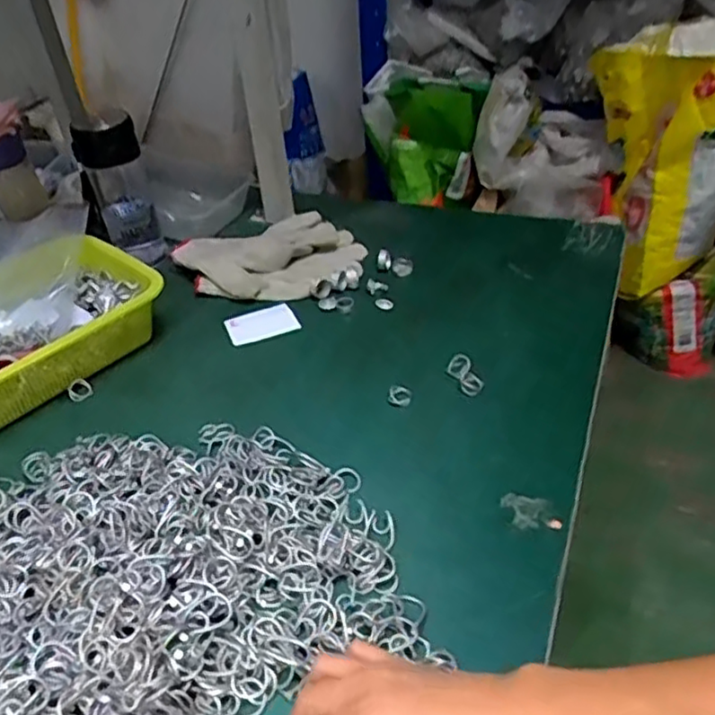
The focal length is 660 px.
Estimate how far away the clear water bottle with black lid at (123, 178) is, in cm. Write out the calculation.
Endpoints: (107, 109), (150, 264)
Physical size ≈ 19.8 cm
Size in pixels = √((150 − 107)² + (264 − 109)²) = 161 px
Depth = focal length × physical size / size in pixels = 660 × 19.8 / 161 = 81.2 cm
